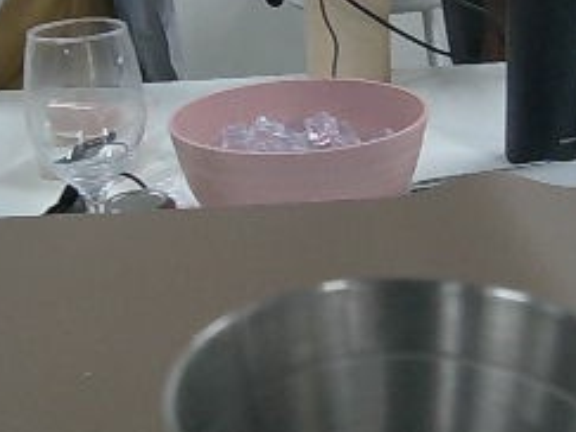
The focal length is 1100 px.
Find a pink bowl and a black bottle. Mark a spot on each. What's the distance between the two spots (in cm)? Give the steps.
Pink bowl: at (363, 169), depth ≈ 75.0 cm
Black bottle: at (544, 36), depth ≈ 92.4 cm
Gap across the image ≈ 19.3 cm
Depth gap = 92.4 - 75.0 = 17.4 cm
Straight-line distance = √(gap across the image² + depth gap²) = √(19.3² + 17.4²) = 26.0 cm
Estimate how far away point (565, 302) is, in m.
0.50
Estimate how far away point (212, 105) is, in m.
0.88
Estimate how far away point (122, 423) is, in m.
0.42
